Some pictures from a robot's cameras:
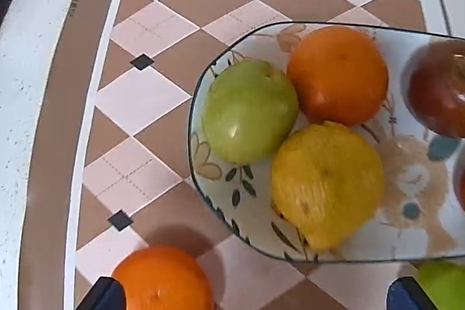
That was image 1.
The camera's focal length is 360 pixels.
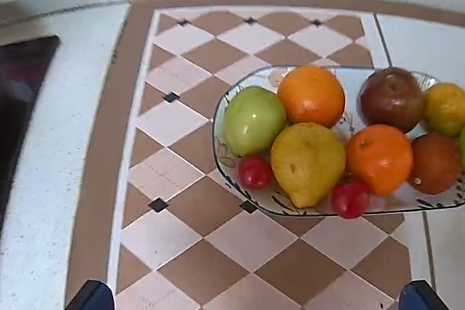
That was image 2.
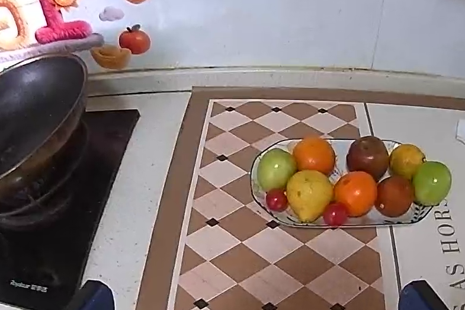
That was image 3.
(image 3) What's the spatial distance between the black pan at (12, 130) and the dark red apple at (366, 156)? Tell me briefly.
It's about 60.1 cm.

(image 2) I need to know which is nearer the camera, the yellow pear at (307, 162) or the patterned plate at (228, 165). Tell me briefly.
Going with the yellow pear.

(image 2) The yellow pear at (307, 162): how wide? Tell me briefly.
Close to 6.1 cm.

